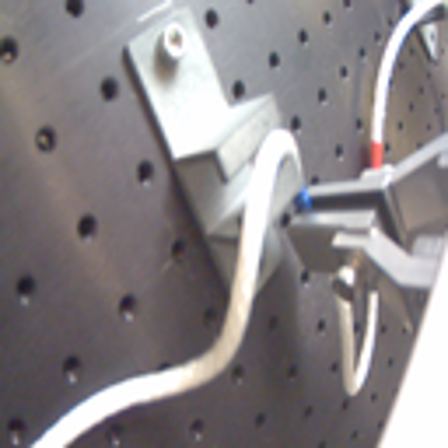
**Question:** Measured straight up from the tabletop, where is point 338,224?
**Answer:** 46 mm.

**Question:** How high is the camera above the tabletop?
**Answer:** 116 mm.

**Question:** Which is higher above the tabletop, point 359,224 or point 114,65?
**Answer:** Point 359,224.

